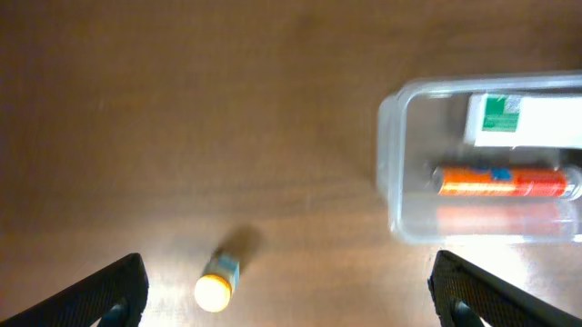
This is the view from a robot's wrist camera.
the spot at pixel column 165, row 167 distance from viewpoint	350 millimeters
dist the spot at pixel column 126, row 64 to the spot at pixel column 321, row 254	316 millimeters
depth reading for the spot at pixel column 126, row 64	329 millimeters
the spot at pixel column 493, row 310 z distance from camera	68 millimeters
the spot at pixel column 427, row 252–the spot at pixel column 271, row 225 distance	192 millimeters
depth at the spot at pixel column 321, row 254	362 millimeters
